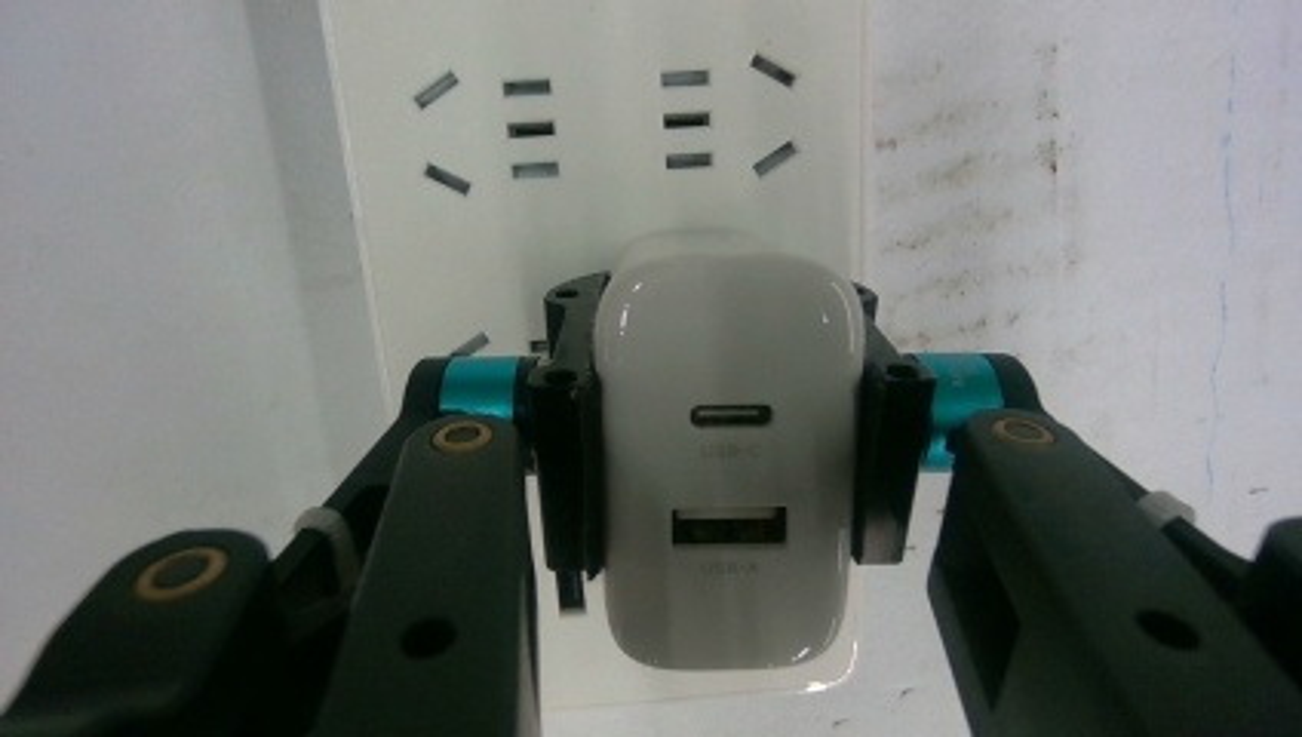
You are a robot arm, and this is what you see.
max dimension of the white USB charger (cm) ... 5.6
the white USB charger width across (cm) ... 3.1
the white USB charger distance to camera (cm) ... 8.5
